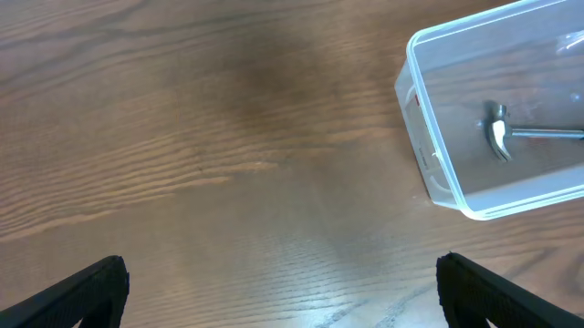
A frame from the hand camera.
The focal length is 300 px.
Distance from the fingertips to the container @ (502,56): 420 millimetres.
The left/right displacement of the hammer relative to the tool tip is 252 millimetres right.
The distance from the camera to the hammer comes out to 357 millimetres.
